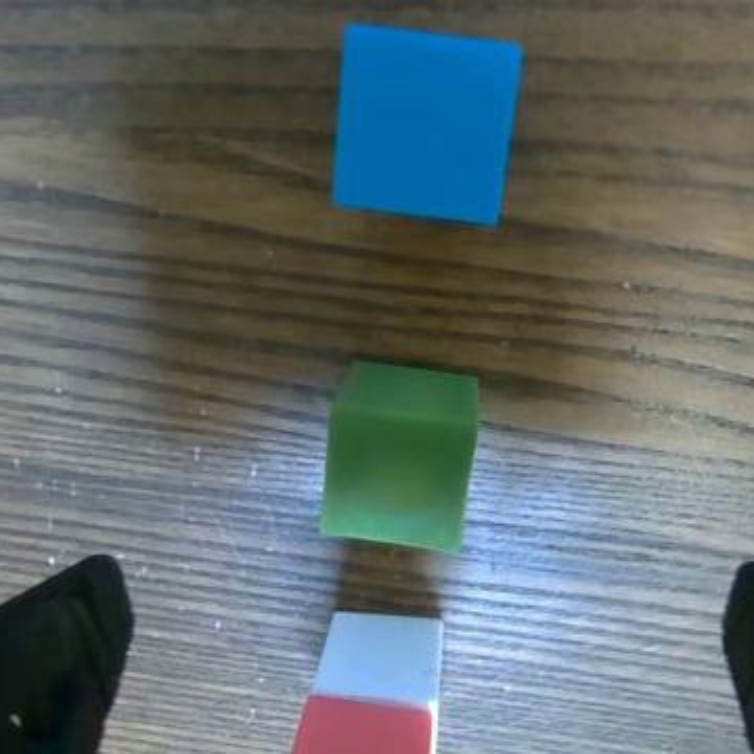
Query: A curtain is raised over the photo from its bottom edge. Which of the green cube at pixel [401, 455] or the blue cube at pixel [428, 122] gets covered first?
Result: The green cube
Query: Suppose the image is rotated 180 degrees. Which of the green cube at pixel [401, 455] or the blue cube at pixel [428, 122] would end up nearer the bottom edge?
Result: The blue cube
